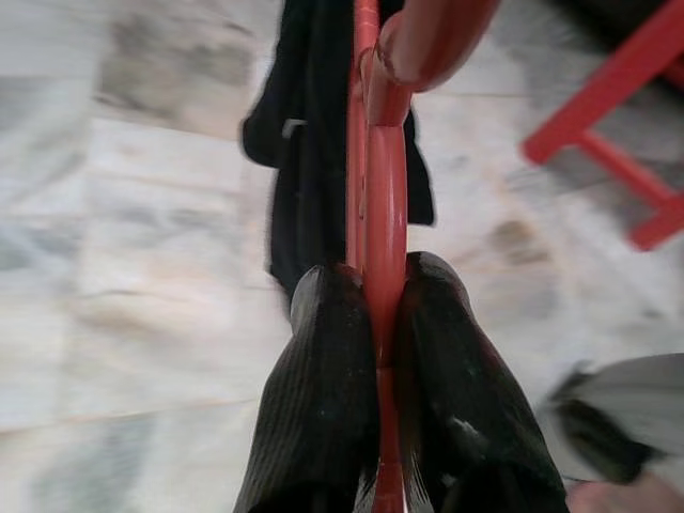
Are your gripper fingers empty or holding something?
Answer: Holding something
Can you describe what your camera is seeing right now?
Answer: Two dark gripper fingers are closed around a glossy red tube, with black fabric, a pale marbled tile floor and more red tubing beyond it.
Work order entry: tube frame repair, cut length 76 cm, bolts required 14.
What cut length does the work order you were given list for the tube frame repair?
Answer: The work order lists a cut length of 76 cm.
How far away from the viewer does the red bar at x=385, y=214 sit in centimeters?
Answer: It's 7.9 centimetres away.
